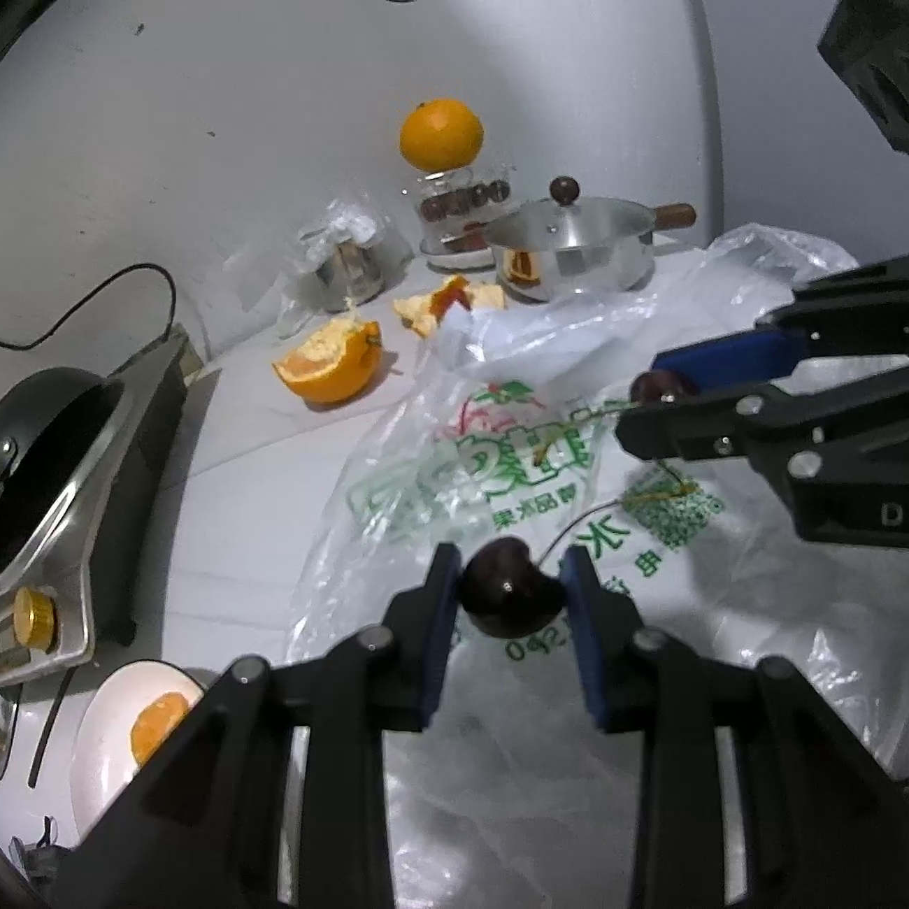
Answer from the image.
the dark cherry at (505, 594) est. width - 3 cm
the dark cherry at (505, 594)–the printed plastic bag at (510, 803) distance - 10 cm
